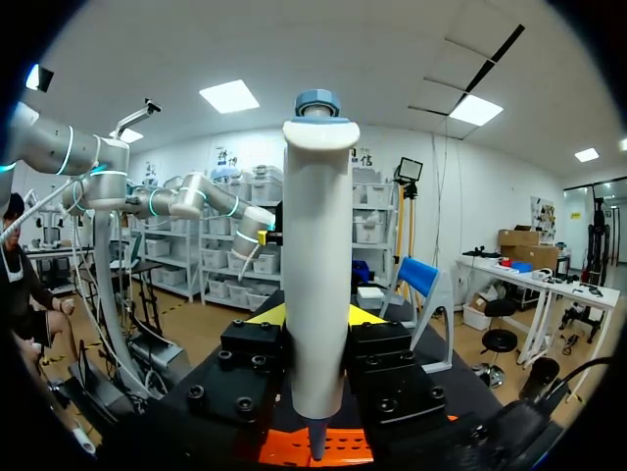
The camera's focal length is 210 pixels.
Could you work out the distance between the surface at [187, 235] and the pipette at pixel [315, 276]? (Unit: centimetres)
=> 286.1 centimetres
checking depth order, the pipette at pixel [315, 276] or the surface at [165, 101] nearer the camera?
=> the pipette at pixel [315, 276]
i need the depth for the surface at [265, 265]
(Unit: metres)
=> 2.304 metres
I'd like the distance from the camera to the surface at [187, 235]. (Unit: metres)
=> 2.353 metres
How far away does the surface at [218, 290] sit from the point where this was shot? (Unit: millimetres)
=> 2399 millimetres
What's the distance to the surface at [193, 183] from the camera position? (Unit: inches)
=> 27.1 inches
